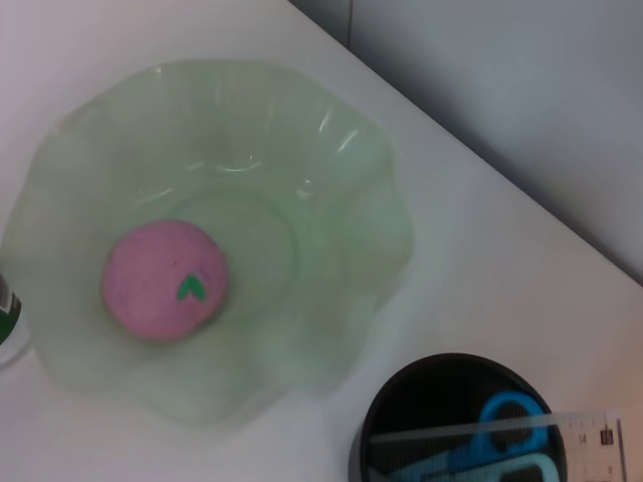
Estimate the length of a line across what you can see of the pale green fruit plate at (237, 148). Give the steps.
Physical size: about 21.0 cm
Edges: (30, 168), (377, 306)
Size in pixels = sqrt((377 - 30)^2 + (306 - 168)^2) = 373 px
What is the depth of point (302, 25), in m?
0.455
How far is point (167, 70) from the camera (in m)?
0.368
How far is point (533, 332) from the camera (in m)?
0.367
